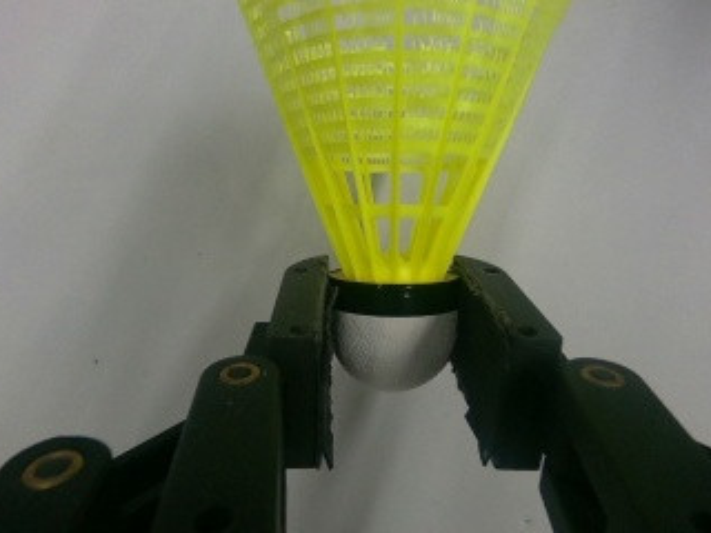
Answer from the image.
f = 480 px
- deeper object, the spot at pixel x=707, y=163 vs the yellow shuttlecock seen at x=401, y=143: The spot at pixel x=707, y=163.
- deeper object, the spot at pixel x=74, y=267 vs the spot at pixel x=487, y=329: The spot at pixel x=74, y=267.
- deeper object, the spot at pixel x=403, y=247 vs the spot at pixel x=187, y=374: The spot at pixel x=187, y=374.
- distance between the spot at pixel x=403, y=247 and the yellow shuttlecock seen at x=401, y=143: 0.8 inches.
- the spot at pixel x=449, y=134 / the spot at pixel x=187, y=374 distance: 4.2 inches.
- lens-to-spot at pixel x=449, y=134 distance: 2.8 inches.
